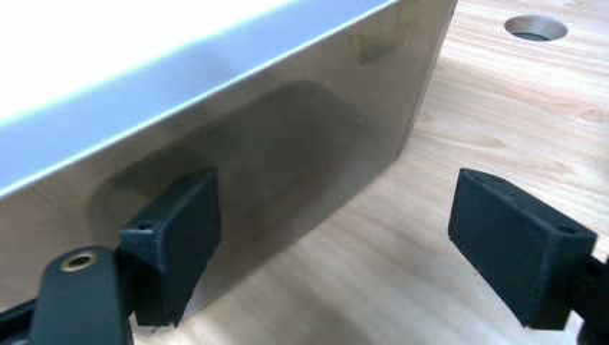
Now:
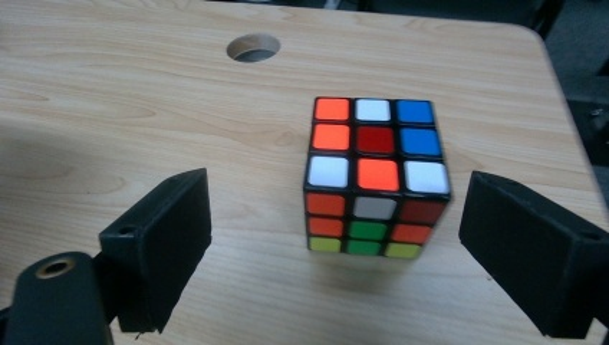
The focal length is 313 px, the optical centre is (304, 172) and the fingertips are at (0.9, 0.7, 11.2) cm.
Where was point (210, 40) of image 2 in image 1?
[484, 16]
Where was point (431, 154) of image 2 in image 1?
out of view
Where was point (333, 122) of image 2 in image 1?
out of view
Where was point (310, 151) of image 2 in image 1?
out of view
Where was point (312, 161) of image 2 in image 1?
out of view
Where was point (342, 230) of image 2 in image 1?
out of view
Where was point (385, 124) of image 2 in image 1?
out of view
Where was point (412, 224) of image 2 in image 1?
out of view
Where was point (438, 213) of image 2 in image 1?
out of view
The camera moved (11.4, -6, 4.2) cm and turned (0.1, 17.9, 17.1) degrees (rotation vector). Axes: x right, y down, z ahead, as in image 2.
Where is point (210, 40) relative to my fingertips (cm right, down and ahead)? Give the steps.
In image 1: (484, 16)
Lens distortion: small
Without the rotation = (484, 16) rotated by (-0.1, -17.9, -17.1) degrees = (325, 3)
Shift in x = 325 − 210 = 115 px
Pixels from centre = 325 − 304 = 21 px
Depth = (focal length × move right − pixels from centre × move ahead) / shift = (313 × 11.4 − 21 × 4.2) / 115 = (3568.2 − 88.2) / 115 = 3480 / 115 = 30.3 cm
Right of the camera = (x − centre x) × depth / focal length = (210 − 304) × 30.3 / 313 = -9.1 cm
Down from the camera = (y − centre y) × depth / focal length = (40 − 172) × 30.3 / 313 = -12.8 cm
Offset = (right, down, depth) − fingertips = (-9.1, -12.8, 30.3) − (0.9, 0.7, 11.2) = (-10.0, -13.5, 19.1) cm
Between the fingers? no
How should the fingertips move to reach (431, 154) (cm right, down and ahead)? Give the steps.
In image 1: out of view, so can't triangulate
Depth ≈ 12.9 cm
Right of the camera = (x − centre x) × depth / focal length = (431 − 304) × 12.9 / 313 = 5.2 cm
Down from the camera = (y − centre y) × depth / focal length = (154 − 172) × 12.9 / 313 = -0.7 cm
Offset = (right, down, depth) − fingertips = (5.2, -0.7, 12.9) − (0.9, 0.7, 11.2) = (4.3, -1.4, 1.7) cm
Between the fingers? no
